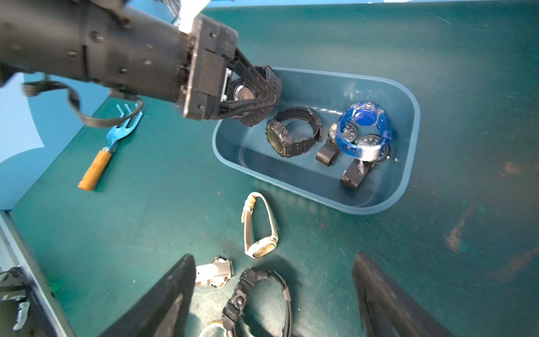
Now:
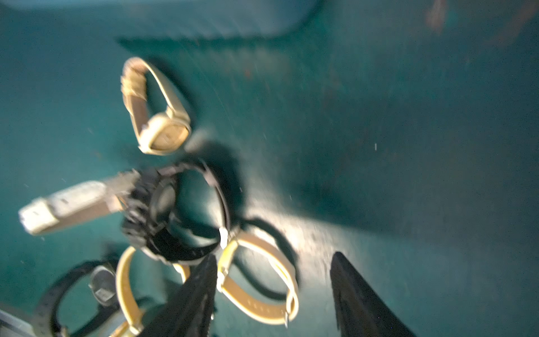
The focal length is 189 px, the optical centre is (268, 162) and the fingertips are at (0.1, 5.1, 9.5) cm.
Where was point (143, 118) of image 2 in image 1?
[248, 228]
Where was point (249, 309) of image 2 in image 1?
out of view
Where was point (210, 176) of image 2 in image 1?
[287, 293]
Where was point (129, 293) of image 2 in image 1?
out of view
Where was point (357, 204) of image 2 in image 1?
out of view
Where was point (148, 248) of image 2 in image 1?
[231, 333]
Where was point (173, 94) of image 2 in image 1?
[274, 222]
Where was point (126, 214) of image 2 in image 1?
[233, 300]
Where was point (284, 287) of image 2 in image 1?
out of view
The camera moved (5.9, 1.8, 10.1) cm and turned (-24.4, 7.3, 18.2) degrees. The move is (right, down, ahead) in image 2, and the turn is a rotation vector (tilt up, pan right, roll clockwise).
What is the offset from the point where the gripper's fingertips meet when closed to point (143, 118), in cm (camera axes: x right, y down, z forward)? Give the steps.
Same point in image 1: (248, 228)
Lens distortion: small
Corrected for the turn = (248, 228) rotated by (24.4, -7.3, -18.2) degrees = (234, 153)
Parallax in x = 234 - 143 = 91 px
Pixels from centre = 234 - 268 = -34 px
Depth = (focal length * move right - pixels from centre * move ahead) / parallax = (189 * 5.9 - (-34) * 10.1) / 91 = (1115.1 - (-343.4)) / 91 = 1458.5 / 91 = 16.0 cm
Right of the camera: about -10.6 cm
Down from the camera: about -3.5 cm
From the fingertips = (right, down, depth) - fingertips = (-10.6, -3.5, 16.0) - (0.1, 5.1, 9.5) = (-10.7, -8.6, 6.5) cm
Between the fingers? no
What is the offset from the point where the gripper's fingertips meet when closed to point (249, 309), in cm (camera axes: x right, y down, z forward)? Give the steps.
Same point in image 1: out of view, so can't triangulate
Estimated depth: about 14.1 cm
Right of the camera: about -1.4 cm
Down from the camera: about 10.2 cm
From the fingertips = (right, down, depth) - fingertips = (-1.4, 10.2, 14.1) - (0.1, 5.1, 9.5) = (-1.5, 5.1, 4.6) cm
Between the fingers? no
